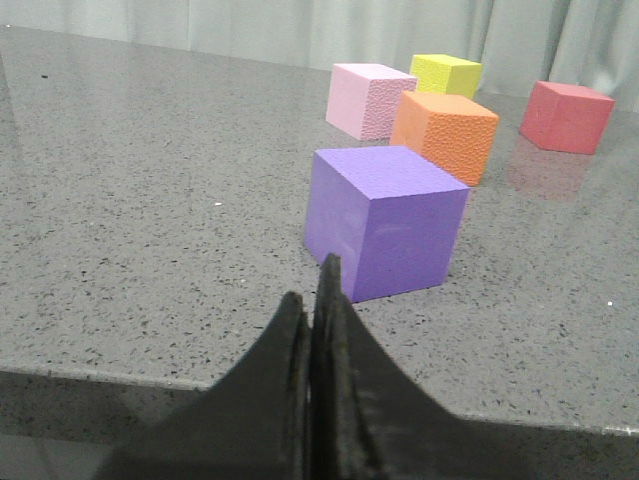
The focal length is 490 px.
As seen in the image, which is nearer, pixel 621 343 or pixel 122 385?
pixel 122 385

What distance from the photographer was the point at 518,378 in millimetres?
214

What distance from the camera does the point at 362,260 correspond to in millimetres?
234

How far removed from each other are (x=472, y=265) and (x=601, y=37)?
0.632 meters

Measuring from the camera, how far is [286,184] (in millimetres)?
363

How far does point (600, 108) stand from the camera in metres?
0.507

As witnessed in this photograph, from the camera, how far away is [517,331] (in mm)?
243

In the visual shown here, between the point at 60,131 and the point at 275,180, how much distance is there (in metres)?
0.182

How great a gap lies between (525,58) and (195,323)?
697 millimetres

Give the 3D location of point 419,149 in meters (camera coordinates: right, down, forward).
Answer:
(0.078, -0.053, 0.383)

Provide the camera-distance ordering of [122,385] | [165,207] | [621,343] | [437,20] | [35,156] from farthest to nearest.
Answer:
[437,20], [35,156], [165,207], [621,343], [122,385]

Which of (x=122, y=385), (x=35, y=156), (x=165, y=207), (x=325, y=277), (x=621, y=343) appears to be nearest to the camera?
(x=325, y=277)

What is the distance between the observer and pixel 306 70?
2.426 ft

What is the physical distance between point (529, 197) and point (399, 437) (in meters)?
0.377

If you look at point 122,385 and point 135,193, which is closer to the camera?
point 122,385

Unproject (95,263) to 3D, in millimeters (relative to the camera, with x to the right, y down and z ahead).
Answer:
(-113, 23, 247)

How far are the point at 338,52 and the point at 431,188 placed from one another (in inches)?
22.24

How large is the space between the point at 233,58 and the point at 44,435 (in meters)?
0.638

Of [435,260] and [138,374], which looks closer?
[138,374]

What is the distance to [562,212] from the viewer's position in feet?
1.256

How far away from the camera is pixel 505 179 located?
0.432 metres

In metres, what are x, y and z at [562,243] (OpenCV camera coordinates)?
(0.165, 0.017, 0.335)

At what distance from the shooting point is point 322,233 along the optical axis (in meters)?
0.264
